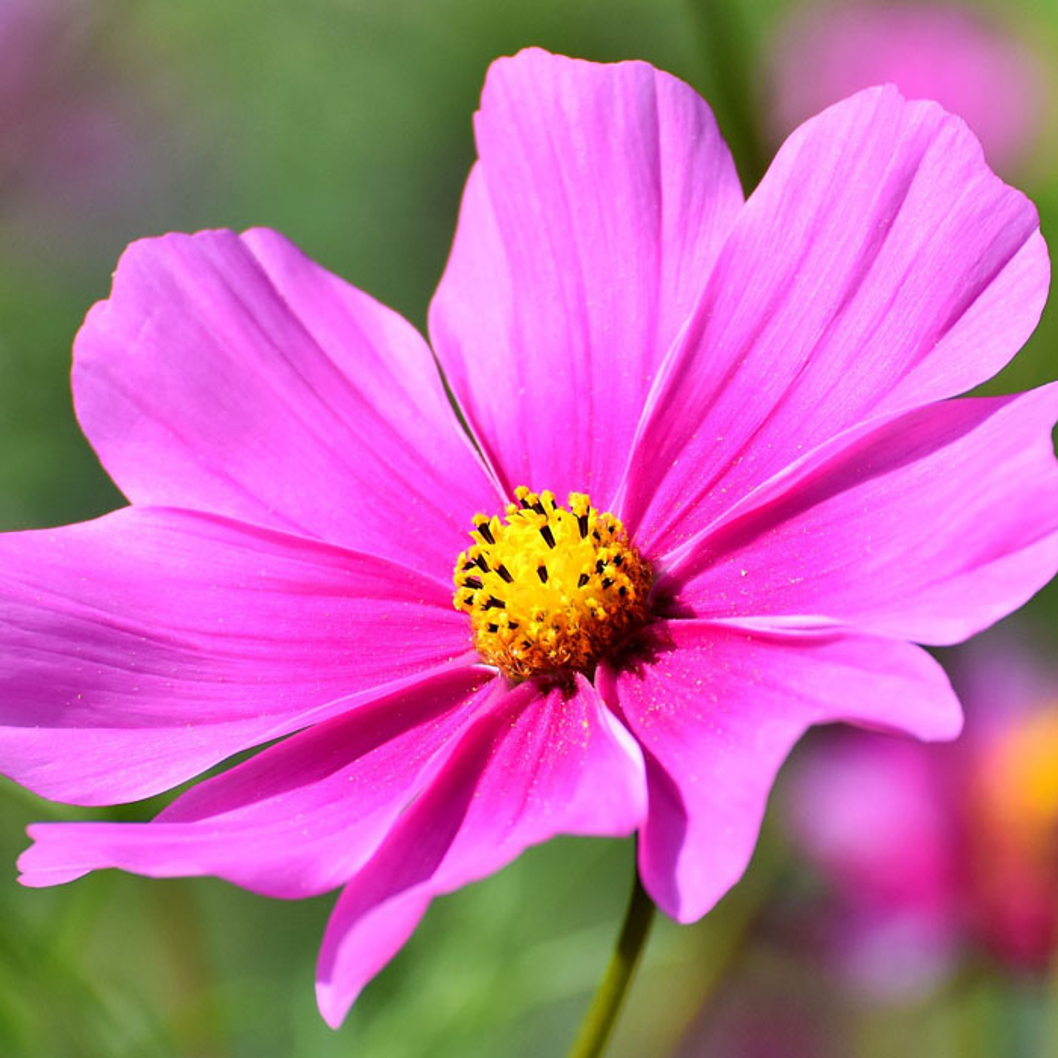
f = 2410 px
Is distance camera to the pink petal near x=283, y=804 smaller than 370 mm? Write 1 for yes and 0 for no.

1

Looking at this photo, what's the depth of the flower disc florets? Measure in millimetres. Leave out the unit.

169

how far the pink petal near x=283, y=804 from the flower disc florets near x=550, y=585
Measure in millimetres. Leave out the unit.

25

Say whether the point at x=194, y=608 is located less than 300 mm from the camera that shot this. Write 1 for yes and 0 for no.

1

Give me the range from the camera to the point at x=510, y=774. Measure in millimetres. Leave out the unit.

158

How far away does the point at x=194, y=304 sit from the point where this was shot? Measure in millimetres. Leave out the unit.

175

